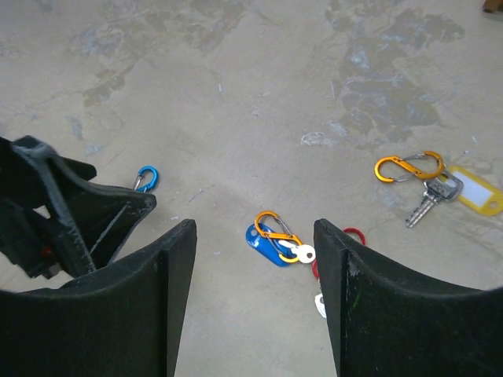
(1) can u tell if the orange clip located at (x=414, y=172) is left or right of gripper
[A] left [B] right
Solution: B
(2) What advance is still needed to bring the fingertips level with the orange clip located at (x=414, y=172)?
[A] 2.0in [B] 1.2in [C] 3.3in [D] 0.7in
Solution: C
